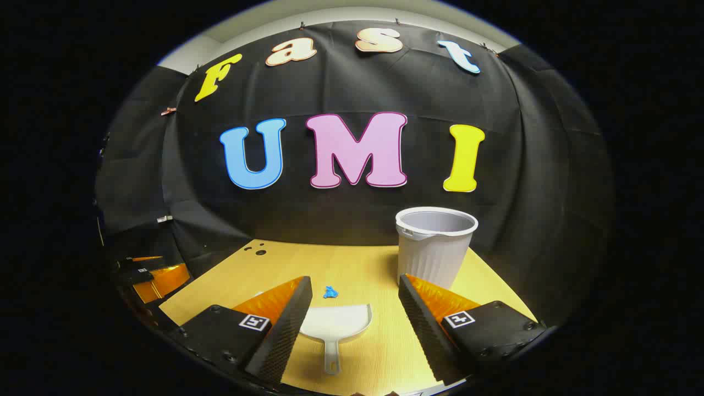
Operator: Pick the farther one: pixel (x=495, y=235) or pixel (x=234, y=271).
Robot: Pixel (x=495, y=235).
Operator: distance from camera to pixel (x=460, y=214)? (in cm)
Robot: About 45.1 cm.
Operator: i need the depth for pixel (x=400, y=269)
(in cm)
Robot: About 46.3 cm.
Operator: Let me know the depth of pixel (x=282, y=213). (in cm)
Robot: About 72.3 cm.
